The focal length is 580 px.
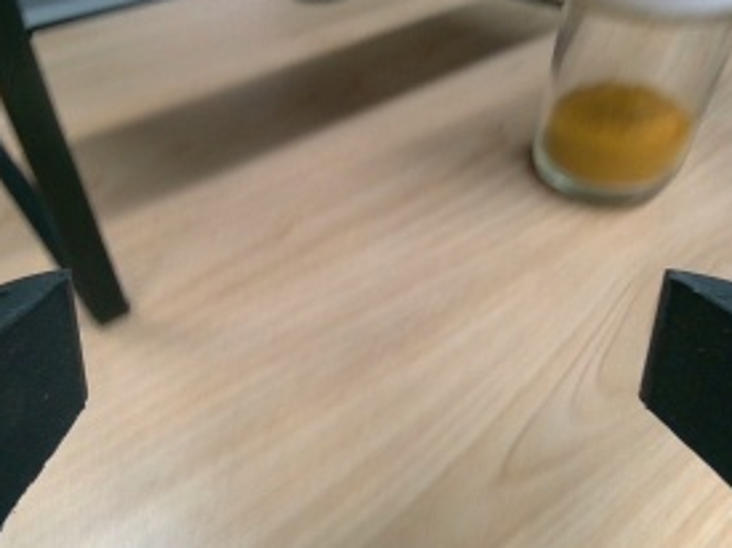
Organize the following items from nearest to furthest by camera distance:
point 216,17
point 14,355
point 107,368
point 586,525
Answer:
1. point 14,355
2. point 586,525
3. point 107,368
4. point 216,17

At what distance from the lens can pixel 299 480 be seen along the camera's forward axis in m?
0.18

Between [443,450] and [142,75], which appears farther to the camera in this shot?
[142,75]

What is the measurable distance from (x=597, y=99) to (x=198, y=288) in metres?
0.20

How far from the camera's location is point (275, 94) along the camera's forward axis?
39.2 cm

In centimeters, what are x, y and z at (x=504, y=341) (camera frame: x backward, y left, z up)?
(-23.0, -5.2, -2.6)

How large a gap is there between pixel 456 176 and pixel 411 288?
9.2 centimetres

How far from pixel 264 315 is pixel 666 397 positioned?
167 millimetres

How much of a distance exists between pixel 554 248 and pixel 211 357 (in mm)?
160

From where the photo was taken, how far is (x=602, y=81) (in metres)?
0.27

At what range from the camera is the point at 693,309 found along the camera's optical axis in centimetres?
9.0

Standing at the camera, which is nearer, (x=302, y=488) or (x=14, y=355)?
(x=14, y=355)

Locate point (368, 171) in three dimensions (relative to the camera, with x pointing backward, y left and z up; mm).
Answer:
(-321, -1, 57)

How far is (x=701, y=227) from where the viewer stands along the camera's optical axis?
285 millimetres

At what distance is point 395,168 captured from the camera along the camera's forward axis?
12.69 inches

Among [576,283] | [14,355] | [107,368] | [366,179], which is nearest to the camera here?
[14,355]

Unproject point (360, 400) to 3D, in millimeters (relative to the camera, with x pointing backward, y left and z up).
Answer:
(-208, 3, -45)

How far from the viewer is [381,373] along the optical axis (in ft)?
0.71

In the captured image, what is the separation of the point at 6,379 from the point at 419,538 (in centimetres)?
13.6

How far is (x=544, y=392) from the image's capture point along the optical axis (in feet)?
0.70

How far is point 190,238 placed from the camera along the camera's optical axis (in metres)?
0.27

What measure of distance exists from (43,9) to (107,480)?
1658mm

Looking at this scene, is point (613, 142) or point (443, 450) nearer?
point (443, 450)
